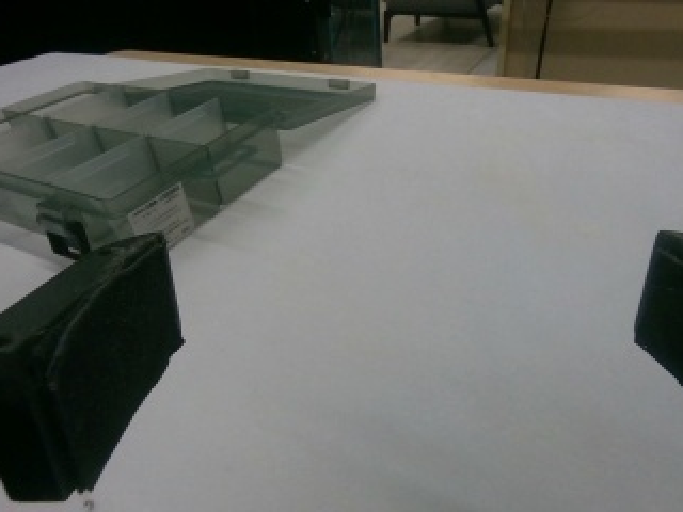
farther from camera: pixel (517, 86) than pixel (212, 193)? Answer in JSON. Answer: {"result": true}
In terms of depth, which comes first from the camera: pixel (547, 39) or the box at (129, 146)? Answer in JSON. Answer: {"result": "box at (129, 146)"}
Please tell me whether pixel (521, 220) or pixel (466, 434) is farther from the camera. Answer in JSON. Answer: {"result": "pixel (521, 220)"}
